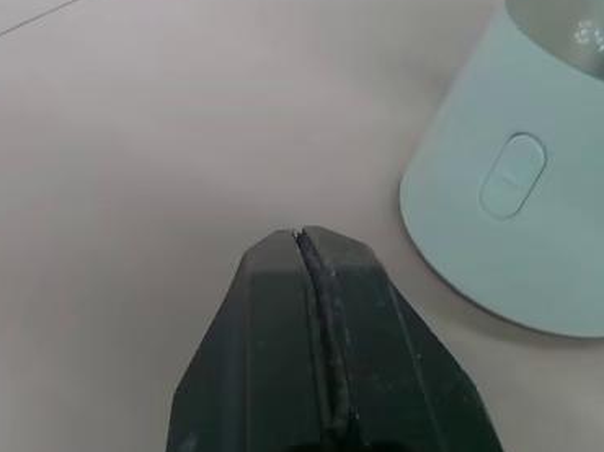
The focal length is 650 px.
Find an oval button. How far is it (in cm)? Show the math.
Position in the image: (513, 175)
Endpoints: (491, 215), (535, 138)
Span in pixels = √((535 - 491)² + (215 - 138)²) = 89 px
Real span ≈ 2.2 cm
Distance from the camera = focal length × real span / span in pixels = 650 × 2.2 / 89 = 16.1 cm
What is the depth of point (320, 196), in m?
0.194
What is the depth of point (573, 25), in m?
0.133
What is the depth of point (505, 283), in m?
0.163
